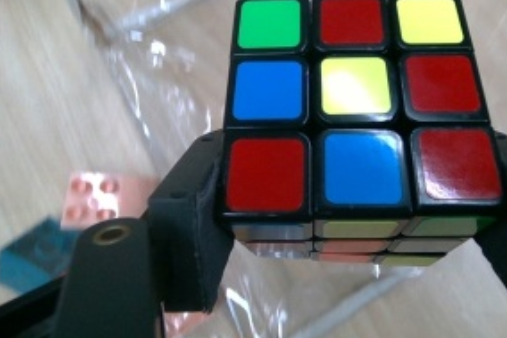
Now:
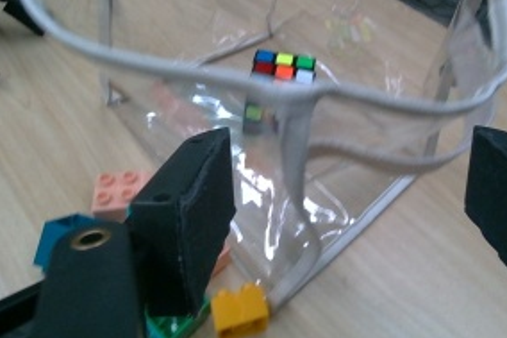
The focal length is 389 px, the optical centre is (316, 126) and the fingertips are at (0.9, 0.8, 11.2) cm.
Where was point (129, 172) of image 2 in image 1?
[107, 179]
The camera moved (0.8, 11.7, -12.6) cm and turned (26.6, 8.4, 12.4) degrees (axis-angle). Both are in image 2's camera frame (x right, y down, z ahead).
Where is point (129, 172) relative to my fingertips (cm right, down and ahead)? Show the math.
In image 1: (107, 179)
Lens distortion: small
Corrected for the turn = (107, 179) rotated by (-26.6, -8.4, -12.4) degrees = (6, 486)
Parallax in y = 486 - 172 = 314 px
Pixels from centre = 486 - 126 = 360 px
Depth = (focal length * move down - pixels from centre * move ahead) / parallax = (389 * 11.7 - 360 * (-12.6)) / 314 = (4551.3 - (-4536)) / 314 = 9087.3 / 314 = 28.9 cm
Right of the camera = (x - centre x) * depth / focal length = (129 - 316) * 28.9 / 389 = -13.9 cm
Down from the camera = (y - centre y) * depth / focal length = (172 - 126) * 28.9 / 389 = 3.4 cm
Offset = (right, down, depth) - fingertips = (-13.9, 3.4, 28.9) - (0.9, 0.8, 11.2) = (-14.8, 2.6, 17.7) cm
If I closed now, would that point be between the fingertips? no
